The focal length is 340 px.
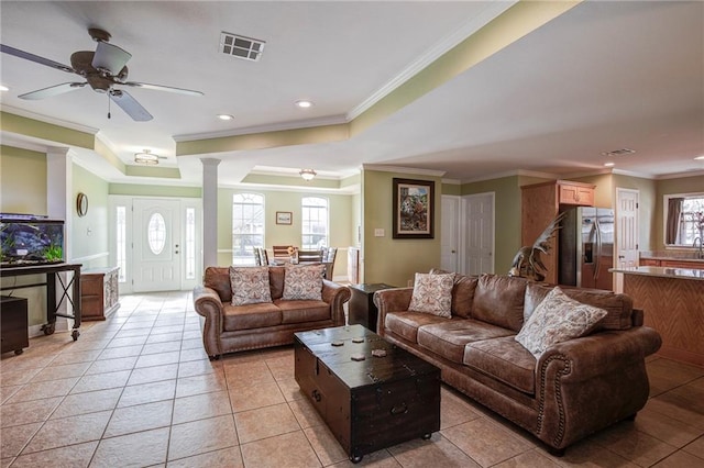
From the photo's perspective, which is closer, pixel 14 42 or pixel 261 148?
pixel 14 42

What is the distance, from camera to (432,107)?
300 cm

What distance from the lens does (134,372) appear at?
322 cm

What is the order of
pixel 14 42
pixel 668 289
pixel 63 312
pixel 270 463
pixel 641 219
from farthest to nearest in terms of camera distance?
pixel 641 219 → pixel 63 312 → pixel 668 289 → pixel 14 42 → pixel 270 463

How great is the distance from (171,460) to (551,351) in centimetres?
235

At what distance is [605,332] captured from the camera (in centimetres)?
229

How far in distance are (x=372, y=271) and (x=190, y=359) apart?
313cm

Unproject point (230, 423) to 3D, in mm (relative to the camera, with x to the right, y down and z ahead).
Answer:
(-853, 1331, 2395)

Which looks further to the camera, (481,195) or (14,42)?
(481,195)

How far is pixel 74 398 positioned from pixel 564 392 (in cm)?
357

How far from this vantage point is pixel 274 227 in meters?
8.42

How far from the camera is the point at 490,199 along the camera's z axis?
22.7 ft

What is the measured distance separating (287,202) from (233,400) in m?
6.23

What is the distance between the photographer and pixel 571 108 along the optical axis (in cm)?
306

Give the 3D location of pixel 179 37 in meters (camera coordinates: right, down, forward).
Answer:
(-1.18, -1.35, 2.35)

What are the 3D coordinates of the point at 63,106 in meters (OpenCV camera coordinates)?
(-3.13, -1.39, 3.71)

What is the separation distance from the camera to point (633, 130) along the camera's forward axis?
12.3 feet

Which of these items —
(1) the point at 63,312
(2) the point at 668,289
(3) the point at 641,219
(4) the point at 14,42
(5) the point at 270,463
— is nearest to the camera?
(5) the point at 270,463

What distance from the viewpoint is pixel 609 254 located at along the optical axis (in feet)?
19.0

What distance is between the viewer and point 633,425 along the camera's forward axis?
2.35 m

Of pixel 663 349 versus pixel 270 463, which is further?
pixel 663 349

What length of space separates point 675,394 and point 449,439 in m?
2.10

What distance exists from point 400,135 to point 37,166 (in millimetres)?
4675
